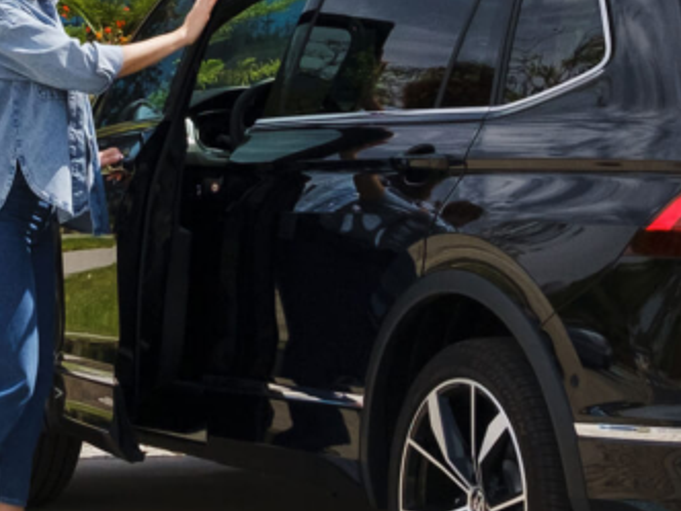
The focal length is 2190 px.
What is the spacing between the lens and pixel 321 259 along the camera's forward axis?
18.0ft

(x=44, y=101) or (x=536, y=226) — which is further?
(x=44, y=101)

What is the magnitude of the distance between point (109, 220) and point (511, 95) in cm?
172

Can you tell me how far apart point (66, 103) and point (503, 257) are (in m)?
1.60

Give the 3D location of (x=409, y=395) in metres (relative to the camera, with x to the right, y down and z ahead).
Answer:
(0.16, 0.33, 5.17)

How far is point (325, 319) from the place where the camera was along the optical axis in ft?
18.0

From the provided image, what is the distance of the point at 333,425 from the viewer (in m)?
5.46

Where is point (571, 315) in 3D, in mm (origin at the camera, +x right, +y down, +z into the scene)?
(486, 126, 4605)

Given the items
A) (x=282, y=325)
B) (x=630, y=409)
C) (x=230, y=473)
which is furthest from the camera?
(x=230, y=473)

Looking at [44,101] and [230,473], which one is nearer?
[44,101]

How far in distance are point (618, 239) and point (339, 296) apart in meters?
1.07

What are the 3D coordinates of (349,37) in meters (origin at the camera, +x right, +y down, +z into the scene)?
(0.02, -0.57, 5.73)

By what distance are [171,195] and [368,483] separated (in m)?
1.18

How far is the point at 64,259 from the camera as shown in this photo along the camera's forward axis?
22.2 ft

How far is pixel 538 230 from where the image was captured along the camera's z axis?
15.6 feet

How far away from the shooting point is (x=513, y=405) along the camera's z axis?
4.76 meters

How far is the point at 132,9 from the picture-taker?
25.5 meters

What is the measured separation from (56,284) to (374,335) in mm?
1187

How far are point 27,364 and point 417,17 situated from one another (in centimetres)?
142

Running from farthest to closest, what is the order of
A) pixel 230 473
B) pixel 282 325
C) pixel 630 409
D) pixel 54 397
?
pixel 230 473
pixel 54 397
pixel 282 325
pixel 630 409

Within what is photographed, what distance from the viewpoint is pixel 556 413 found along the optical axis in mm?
4628

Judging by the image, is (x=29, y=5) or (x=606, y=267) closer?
(x=606, y=267)

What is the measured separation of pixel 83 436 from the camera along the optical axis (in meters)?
6.64
